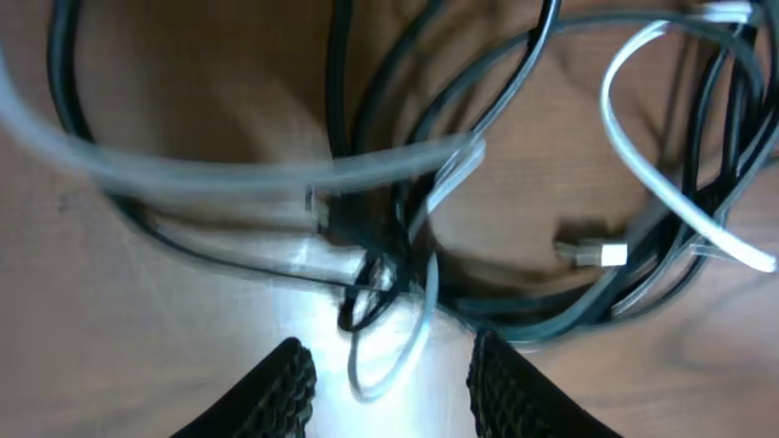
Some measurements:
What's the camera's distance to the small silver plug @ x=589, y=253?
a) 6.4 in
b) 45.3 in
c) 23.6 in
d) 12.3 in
a
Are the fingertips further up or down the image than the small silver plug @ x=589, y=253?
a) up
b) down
b
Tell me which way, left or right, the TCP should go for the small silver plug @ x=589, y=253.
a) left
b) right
b
